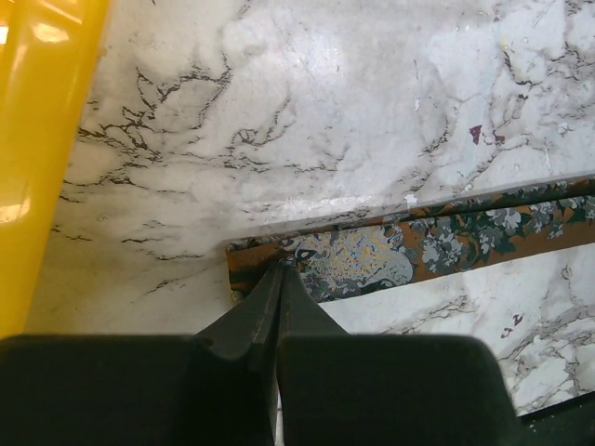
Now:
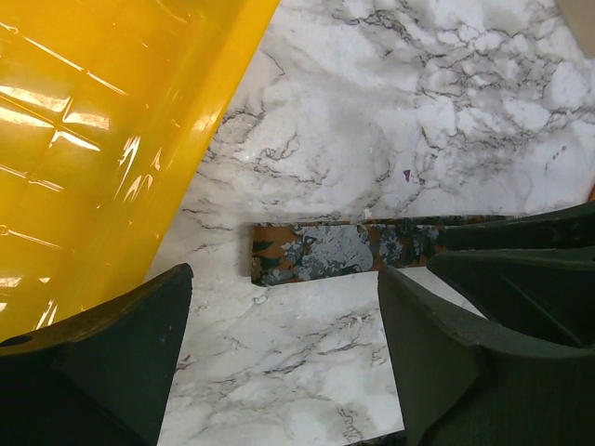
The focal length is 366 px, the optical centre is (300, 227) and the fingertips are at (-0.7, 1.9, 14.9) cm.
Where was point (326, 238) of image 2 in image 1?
[332, 249]
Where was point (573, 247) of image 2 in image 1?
out of view
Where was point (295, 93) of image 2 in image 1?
[281, 28]
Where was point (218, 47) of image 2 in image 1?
out of view
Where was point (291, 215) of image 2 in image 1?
[291, 221]
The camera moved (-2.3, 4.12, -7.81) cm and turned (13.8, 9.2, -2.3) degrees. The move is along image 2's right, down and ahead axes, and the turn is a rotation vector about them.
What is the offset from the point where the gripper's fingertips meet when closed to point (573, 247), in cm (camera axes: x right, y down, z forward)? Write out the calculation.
Match in image 1: out of view, so can't triangulate
Depth by eye ≈ 20.1 cm
Right of the camera ≈ 15.2 cm
Down from the camera ≈ 1.1 cm
Offset = (right, down, depth) - fingertips = (15.2, 1.1, 20.1) - (-0.7, 1.9, 14.9) = (15.9, -0.8, 5.2) cm
Would closing now pinch that exact spot? no
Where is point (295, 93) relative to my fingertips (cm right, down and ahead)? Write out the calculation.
Match in image 1: (281, 28)
Lens distortion: small
Without the rotation = (281, 28) rotated by (-13.8, -9.2, 2.3) degrees = (231, 127)
Disparity in x = 231 - 295 = -64 px
Pixels from centre = 231 - 300 = -69 px
Depth = (focal length * move right - pixels from centre * move ahead) / disparity = (366 * (-2.3) - (-69) * (-7.81)) / (-64) = (-841.8 - 538.89) / (-64) = -1380.69 / (-64) = 21.6 cm
Right of the camera = (x - centre x) * depth / focal length = (295 - 300) * 21.6 / 366 = -0.3 cm
Down from the camera = (y - centre y) * depth / focal length = (93 - 227) * 21.6 / 366 = -7.9 cm
Offset = (right, down, depth) - fingertips = (-0.3, -7.9, 21.6) - (-0.7, 1.9, 14.9) = (0.4, -9.8, 6.7) cm
Would closing now pinch that exact spot? no
